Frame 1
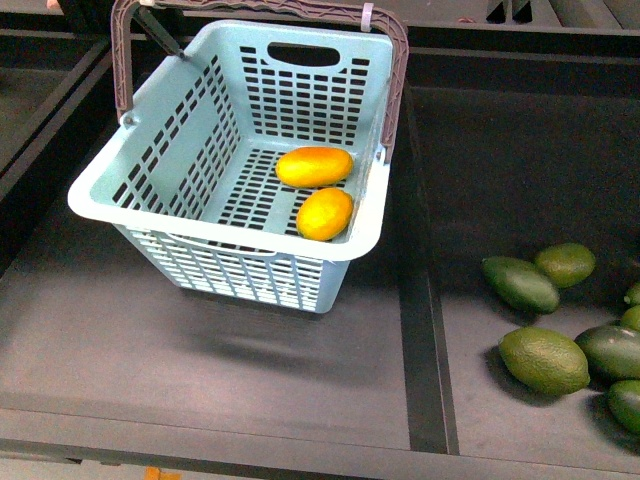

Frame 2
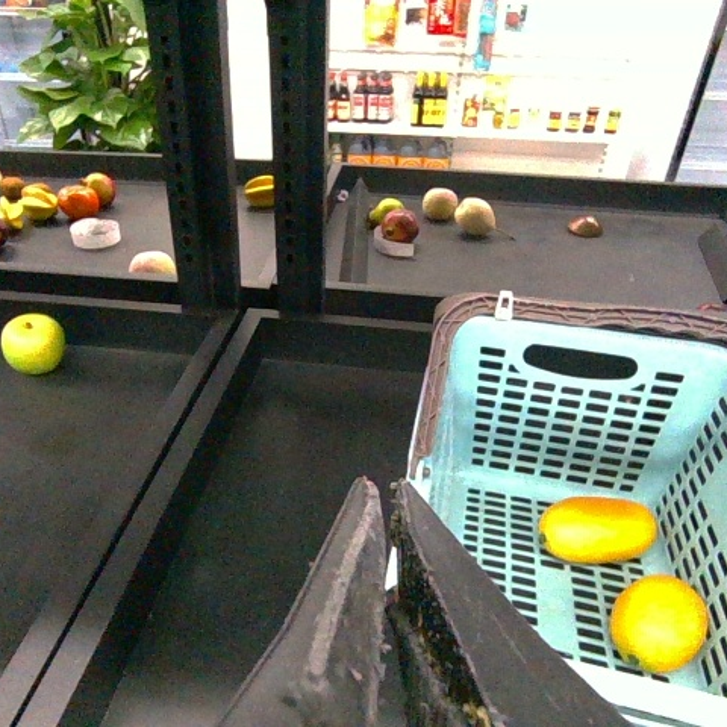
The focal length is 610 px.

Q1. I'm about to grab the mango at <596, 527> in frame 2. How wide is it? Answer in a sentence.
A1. In reality, the mango at <596, 527> in frame 2 is 6.1 cm wide.

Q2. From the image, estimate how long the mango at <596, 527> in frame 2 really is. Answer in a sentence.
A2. The longest visible dimension of the mango at <596, 527> in frame 2 is 10.6 cm.

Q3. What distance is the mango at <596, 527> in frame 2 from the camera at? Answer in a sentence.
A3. Judging by eye, the mango at <596, 527> in frame 2 is 55.5 cm from the camera.

